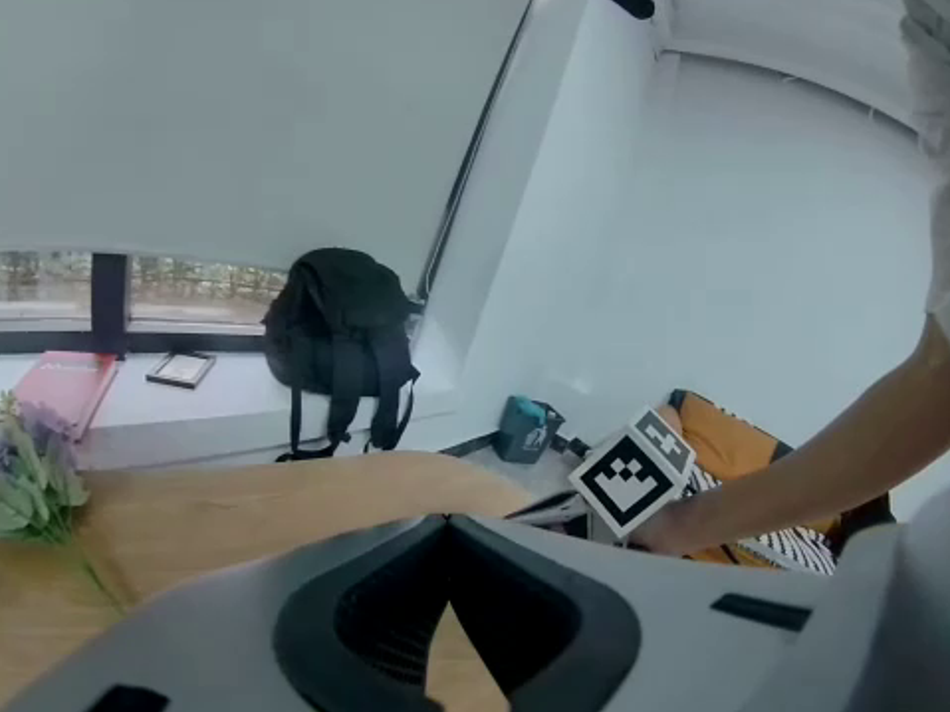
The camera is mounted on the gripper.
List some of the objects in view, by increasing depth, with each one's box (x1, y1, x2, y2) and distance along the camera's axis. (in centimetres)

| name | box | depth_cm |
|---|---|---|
| white fiducial marker cube | [569, 428, 682, 539] | 18.8 |
| small photo frame | [145, 353, 216, 389] | 51.9 |
| black backpack | [264, 248, 420, 462] | 64.5 |
| teal box | [494, 395, 565, 464] | 134.3 |

